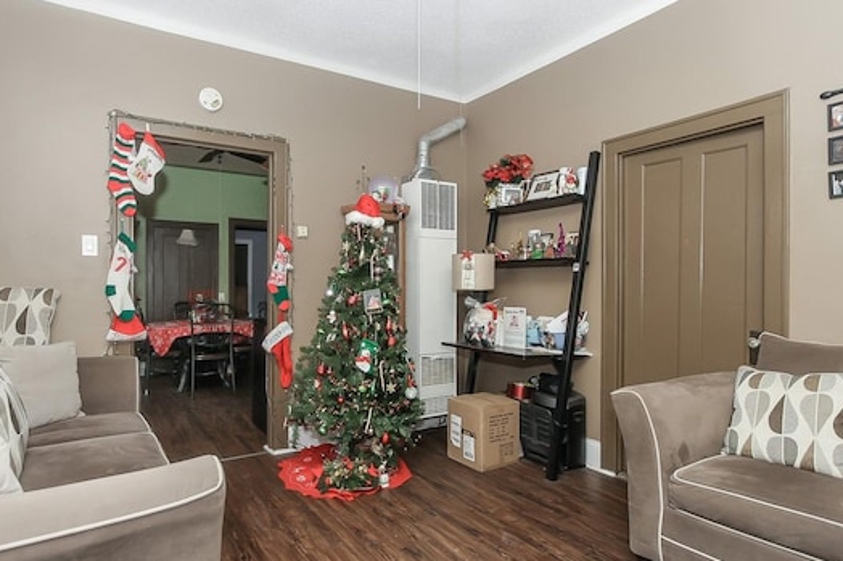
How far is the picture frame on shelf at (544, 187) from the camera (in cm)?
346.5
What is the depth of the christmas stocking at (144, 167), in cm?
310.4
